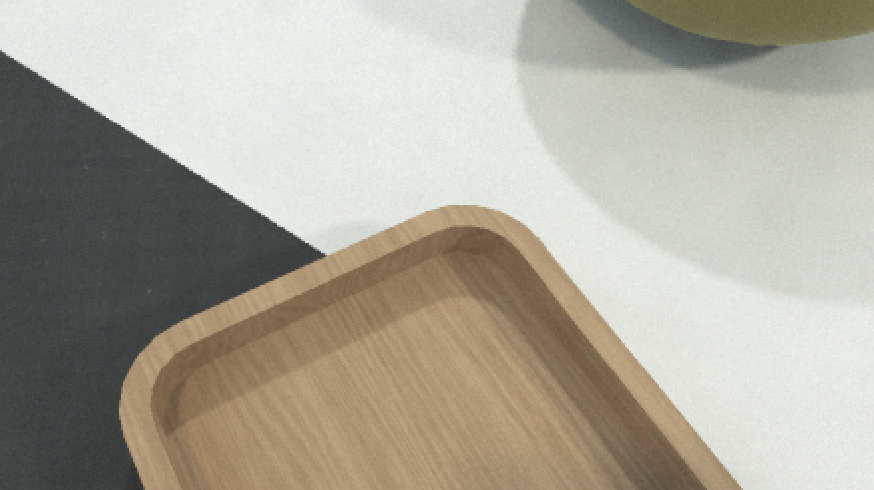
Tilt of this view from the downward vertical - 35°
